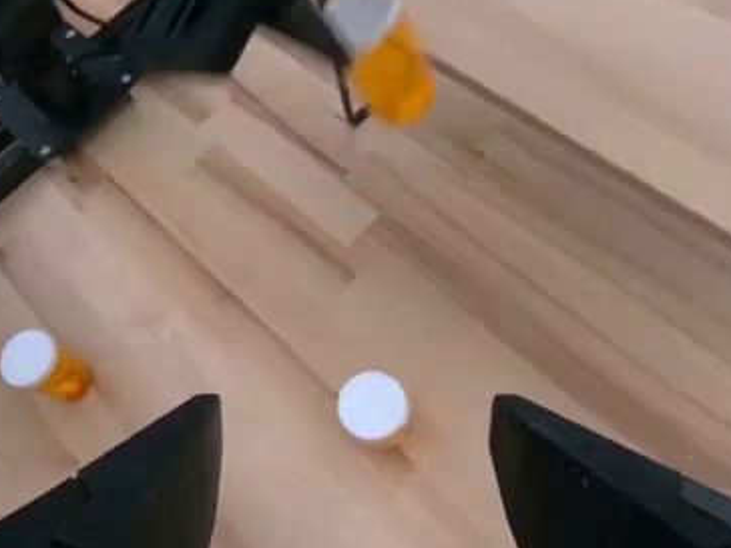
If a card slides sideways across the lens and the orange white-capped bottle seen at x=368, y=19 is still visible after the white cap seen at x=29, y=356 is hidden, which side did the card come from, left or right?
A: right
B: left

B: left

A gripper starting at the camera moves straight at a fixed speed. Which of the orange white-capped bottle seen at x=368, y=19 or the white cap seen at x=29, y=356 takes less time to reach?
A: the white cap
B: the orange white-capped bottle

B: the orange white-capped bottle

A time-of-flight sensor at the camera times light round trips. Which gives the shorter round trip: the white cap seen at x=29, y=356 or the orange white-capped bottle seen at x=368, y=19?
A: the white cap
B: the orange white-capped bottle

B: the orange white-capped bottle

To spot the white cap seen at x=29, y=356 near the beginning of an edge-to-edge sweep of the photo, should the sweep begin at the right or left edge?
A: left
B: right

A: left

